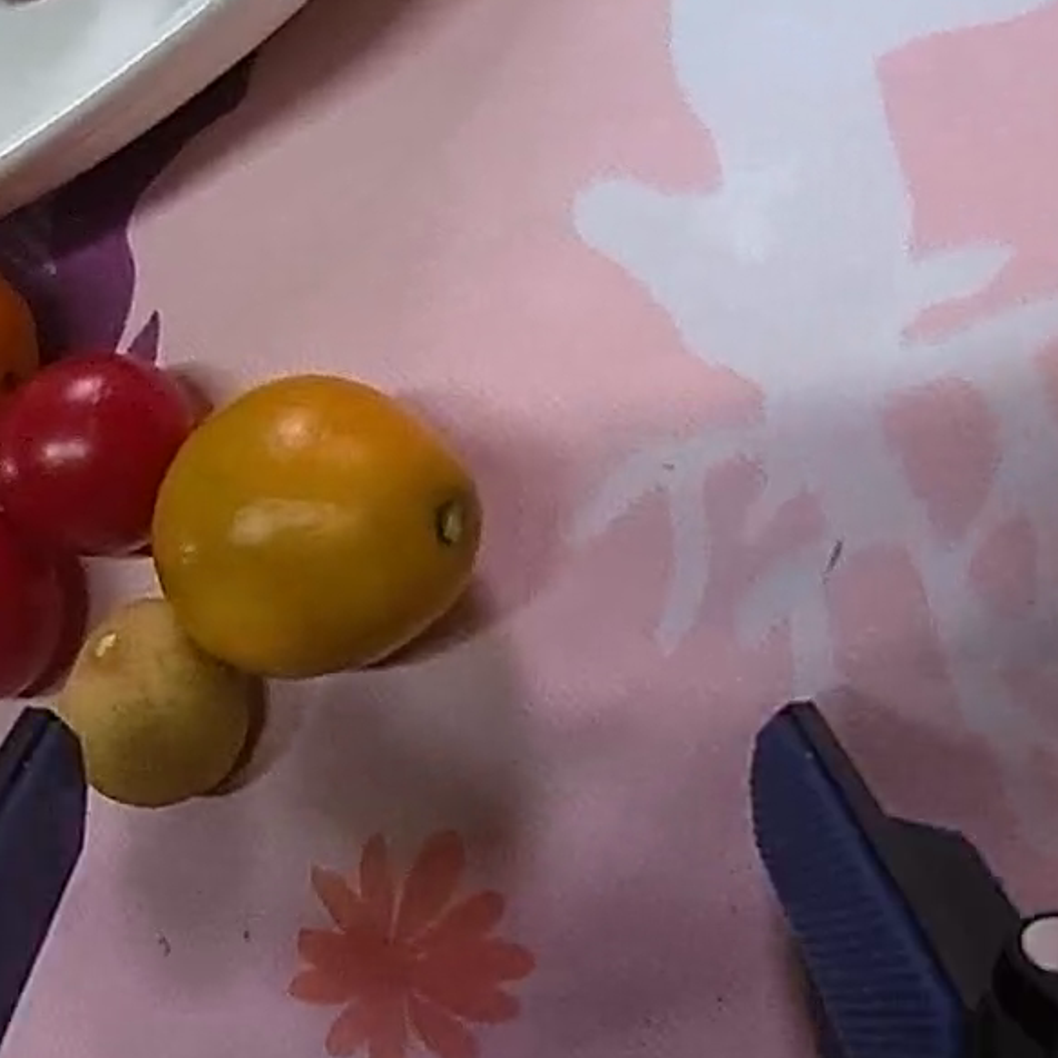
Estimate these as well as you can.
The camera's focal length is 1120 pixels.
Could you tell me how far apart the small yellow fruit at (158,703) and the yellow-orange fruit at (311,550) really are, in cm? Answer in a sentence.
A straight line from the small yellow fruit at (158,703) to the yellow-orange fruit at (311,550) would be 3.2 cm long.
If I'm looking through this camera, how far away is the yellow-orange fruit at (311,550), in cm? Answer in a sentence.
Seen from the camera, the yellow-orange fruit at (311,550) lies at a depth of 12.4 cm.
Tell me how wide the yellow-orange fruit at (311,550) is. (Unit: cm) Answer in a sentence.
The true width of the yellow-orange fruit at (311,550) is 4.0 cm.
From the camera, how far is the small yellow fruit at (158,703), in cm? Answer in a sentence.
The range from the camera to the small yellow fruit at (158,703) is 13.6 cm.
